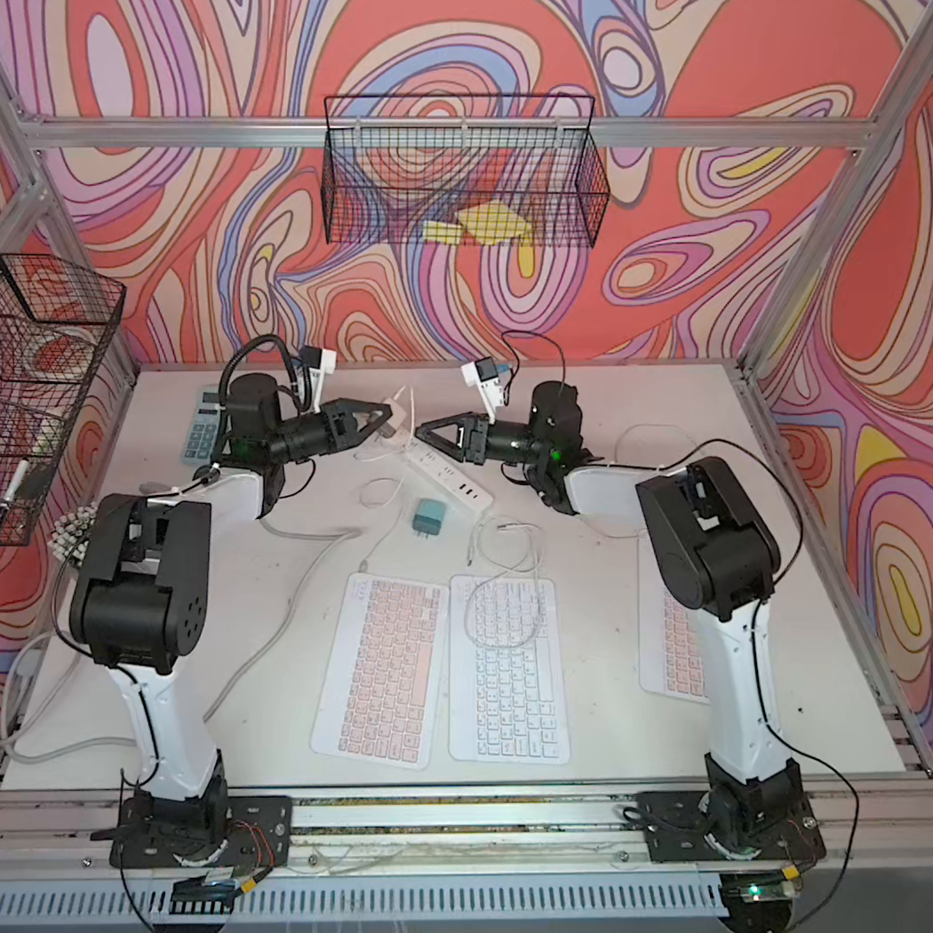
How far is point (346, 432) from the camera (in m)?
0.85
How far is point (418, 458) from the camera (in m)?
1.07
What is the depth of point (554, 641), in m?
0.89
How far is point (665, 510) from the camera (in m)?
0.61
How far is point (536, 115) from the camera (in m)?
0.93
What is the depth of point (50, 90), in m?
0.88
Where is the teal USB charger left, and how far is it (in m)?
(428, 517), 0.999 m
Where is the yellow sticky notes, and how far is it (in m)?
(489, 223), 0.933 m
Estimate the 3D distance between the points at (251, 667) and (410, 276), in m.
0.67
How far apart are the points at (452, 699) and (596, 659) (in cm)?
20.5
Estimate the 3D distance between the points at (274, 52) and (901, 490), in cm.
103.1
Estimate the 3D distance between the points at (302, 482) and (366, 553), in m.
0.18
